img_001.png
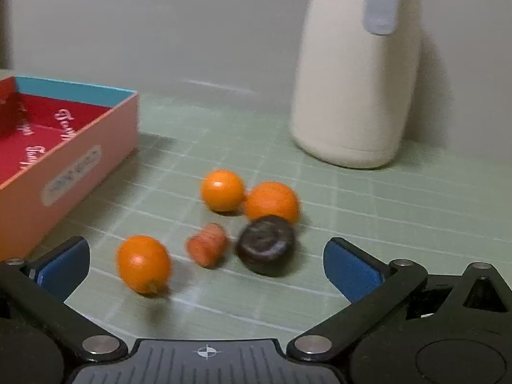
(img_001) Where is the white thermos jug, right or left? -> right
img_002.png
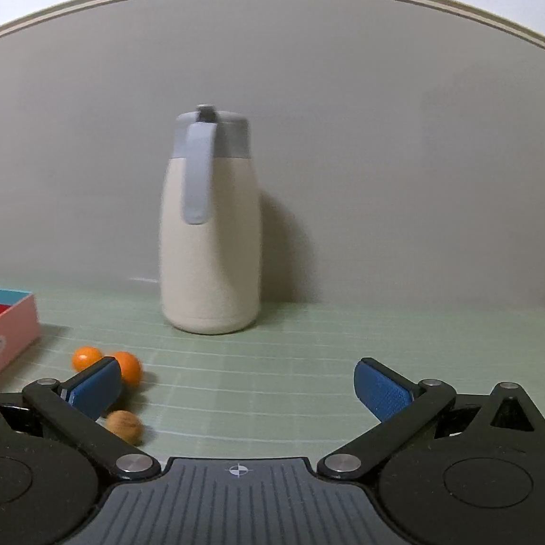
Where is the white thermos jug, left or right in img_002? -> left
